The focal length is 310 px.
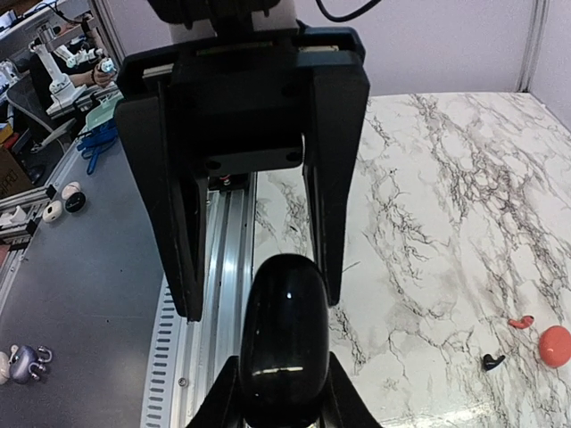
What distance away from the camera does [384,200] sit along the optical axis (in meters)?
0.425

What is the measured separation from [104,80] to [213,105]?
118.3cm

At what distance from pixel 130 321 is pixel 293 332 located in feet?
1.228

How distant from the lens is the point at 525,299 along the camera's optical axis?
283mm

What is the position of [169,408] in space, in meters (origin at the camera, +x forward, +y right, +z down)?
(0.280, -0.120, 0.219)

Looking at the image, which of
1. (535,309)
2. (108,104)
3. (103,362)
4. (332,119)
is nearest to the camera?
(332,119)

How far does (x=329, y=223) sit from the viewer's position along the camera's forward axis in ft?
0.321

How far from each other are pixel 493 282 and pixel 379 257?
15.4 cm

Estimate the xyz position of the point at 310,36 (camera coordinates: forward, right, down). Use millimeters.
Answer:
(108, 13, -70)

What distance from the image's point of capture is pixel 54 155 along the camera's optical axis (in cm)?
239.9

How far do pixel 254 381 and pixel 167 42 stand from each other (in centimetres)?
69.8

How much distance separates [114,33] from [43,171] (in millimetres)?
2488

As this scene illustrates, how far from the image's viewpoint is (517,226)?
0.350m

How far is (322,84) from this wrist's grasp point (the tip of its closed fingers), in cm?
9.4

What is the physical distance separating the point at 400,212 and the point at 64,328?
0.521 meters

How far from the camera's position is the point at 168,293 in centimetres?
38.3

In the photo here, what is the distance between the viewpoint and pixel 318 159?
97mm

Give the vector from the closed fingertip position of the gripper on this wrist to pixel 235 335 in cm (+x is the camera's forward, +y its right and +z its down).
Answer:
(23.9, -5.0, 9.0)

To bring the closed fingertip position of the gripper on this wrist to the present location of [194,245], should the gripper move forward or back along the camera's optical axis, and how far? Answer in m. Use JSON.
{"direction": "forward", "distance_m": 0.028}

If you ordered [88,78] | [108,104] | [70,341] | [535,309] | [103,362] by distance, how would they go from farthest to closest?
[88,78] > [108,104] > [70,341] > [103,362] > [535,309]

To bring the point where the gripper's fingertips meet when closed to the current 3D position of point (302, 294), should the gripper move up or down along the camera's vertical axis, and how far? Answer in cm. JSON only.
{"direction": "up", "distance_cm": 3.1}

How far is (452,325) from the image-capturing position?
0.948ft

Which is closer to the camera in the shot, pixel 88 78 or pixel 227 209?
pixel 227 209

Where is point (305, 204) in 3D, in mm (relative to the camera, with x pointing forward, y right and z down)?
(445, 40, -11)

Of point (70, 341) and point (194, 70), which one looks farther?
point (70, 341)

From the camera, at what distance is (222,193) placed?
0.494 m
